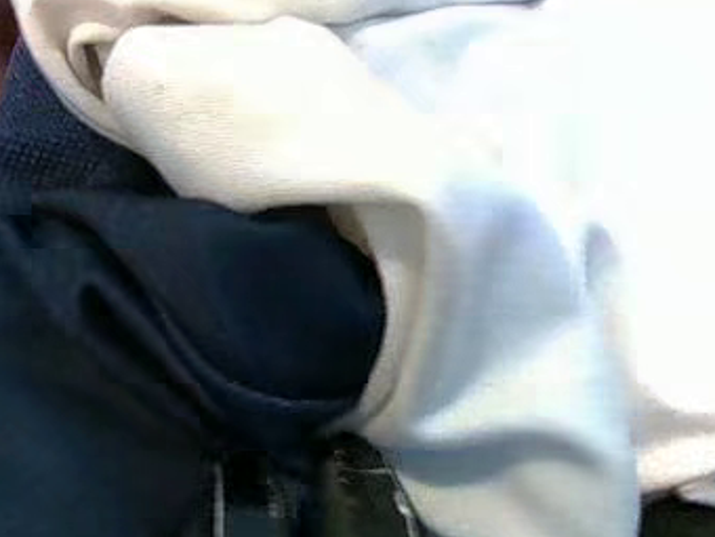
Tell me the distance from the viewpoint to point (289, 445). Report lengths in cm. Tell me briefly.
Close to 9.3 cm.
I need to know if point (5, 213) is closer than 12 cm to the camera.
yes
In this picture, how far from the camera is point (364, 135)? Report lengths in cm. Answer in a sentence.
It's roughly 8.1 cm from the lens.
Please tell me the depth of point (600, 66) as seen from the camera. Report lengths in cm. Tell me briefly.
Approximately 11.4 cm.
